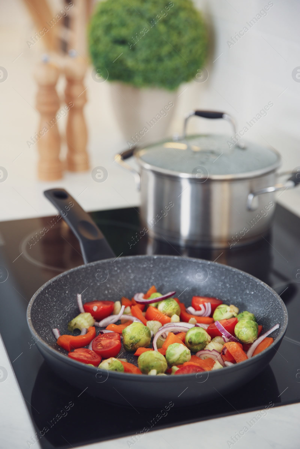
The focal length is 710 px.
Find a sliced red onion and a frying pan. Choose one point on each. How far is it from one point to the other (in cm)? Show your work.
Sliced red onion: pixel (154, 300), depth ~ 78.2 cm
Frying pan: pixel (127, 284), depth ~ 83.3 cm
Gap in the image plane ~ 3.4 cm
Depth gap = 83.3 - 78.2 = 5.1 cm
Distance = sqrt(gap in the image plane**2 + depth gap**2) = sqrt(3.4**2 + 5.1**2) = 6.1 cm
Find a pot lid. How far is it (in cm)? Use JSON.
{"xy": [209, 158], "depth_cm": 94.1}
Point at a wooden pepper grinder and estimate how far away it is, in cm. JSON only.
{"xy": [47, 122], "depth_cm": 114.2}
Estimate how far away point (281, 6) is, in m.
1.06
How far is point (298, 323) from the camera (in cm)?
79.3
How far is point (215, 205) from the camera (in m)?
0.92
